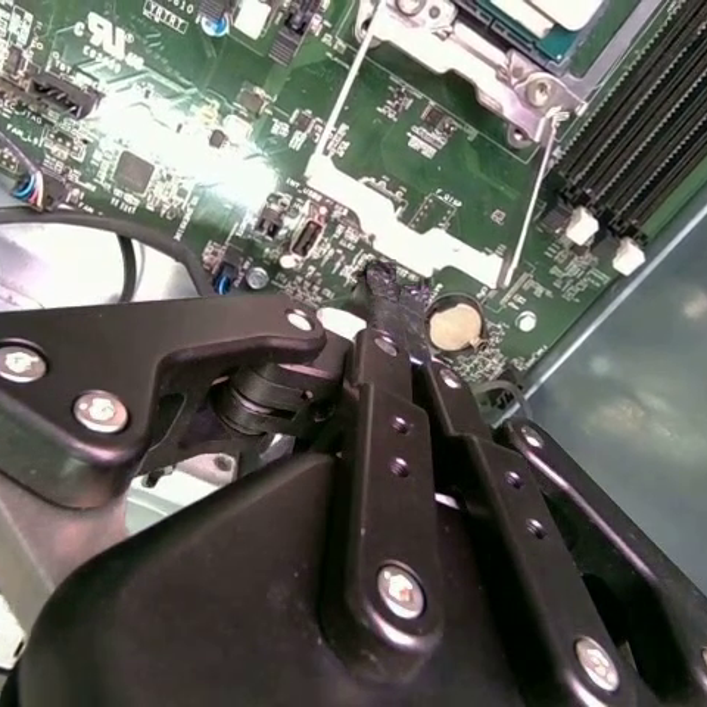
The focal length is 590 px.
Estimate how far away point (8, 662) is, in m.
0.197
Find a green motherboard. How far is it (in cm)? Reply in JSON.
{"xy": [187, 133], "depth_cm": 18.2}
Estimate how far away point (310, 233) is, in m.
0.187
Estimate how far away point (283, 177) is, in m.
0.190
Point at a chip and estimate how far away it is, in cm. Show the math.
Pixel: (133, 176)
Edge pixels: (117, 166), (149, 180)
Size in pixels = √((149 - 117)² + (180 - 166)²) = 35 px
Real size ≈ 1.1 cm
Distance from the camera = focal length · real size / size in pixels = 590 · 1.1 / 35 = 18.5 cm
